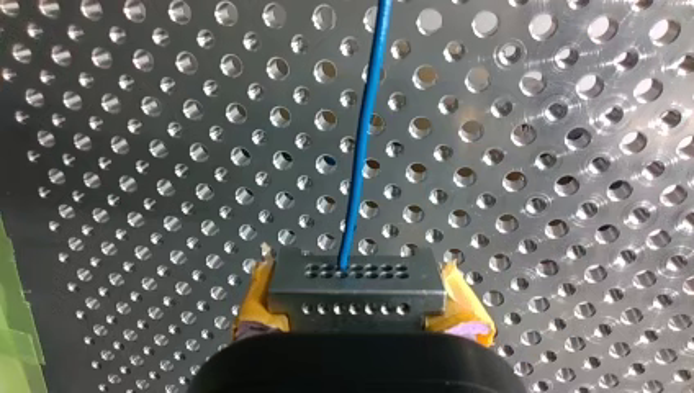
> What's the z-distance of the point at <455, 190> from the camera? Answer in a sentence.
It's roughly 21.1 cm from the lens.
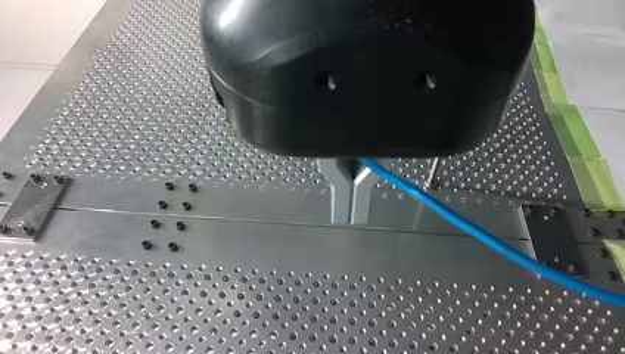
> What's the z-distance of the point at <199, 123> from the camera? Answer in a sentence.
It's roughly 65.7 cm from the lens.
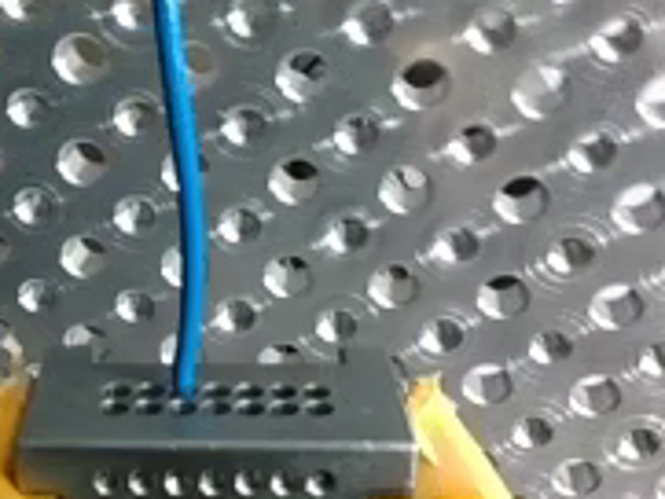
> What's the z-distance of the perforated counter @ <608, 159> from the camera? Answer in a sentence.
It's roughly 19.8 cm from the lens.
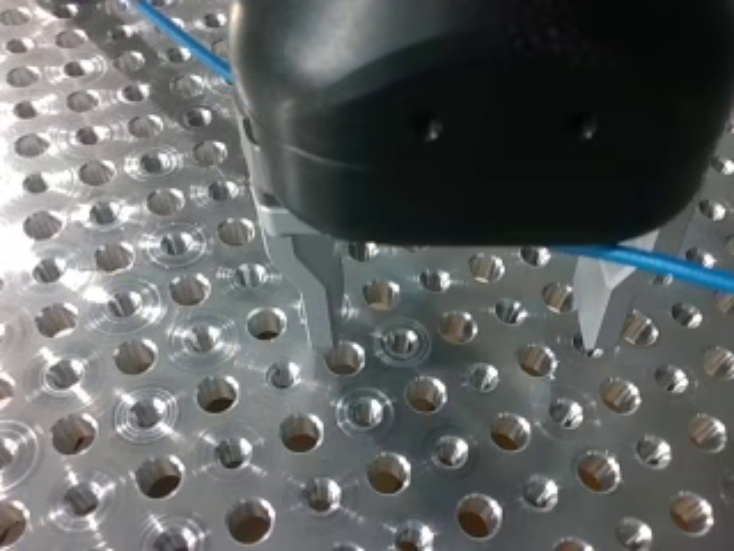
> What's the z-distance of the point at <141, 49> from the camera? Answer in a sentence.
It's roughly 21.8 cm from the lens.
